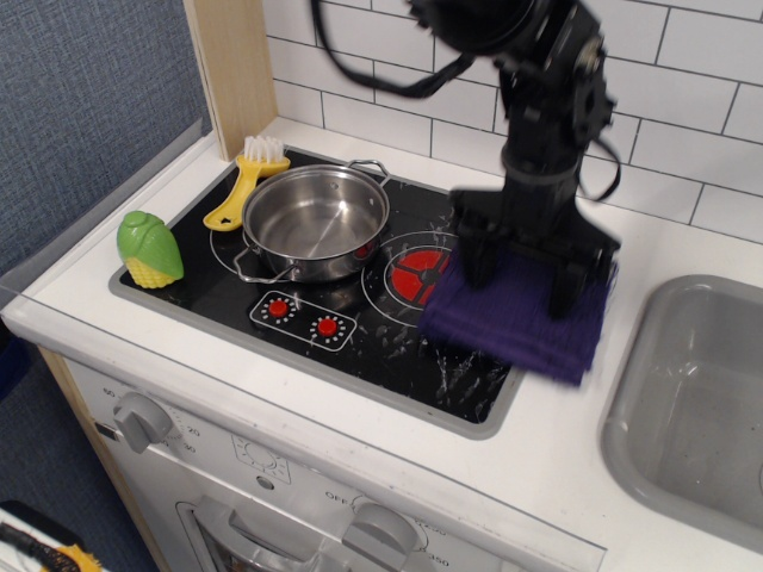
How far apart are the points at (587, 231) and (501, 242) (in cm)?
5.3
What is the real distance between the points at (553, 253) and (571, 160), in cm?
6.3
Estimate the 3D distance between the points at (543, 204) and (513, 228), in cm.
2.8
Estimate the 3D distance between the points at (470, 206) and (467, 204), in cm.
0.3
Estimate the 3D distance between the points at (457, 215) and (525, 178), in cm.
7.8
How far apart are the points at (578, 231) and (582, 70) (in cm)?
11.1
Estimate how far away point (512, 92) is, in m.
0.369
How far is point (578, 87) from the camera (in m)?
0.327
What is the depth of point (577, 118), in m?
0.343
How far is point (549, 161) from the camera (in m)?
0.367
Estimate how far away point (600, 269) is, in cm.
41.2
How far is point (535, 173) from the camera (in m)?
0.375
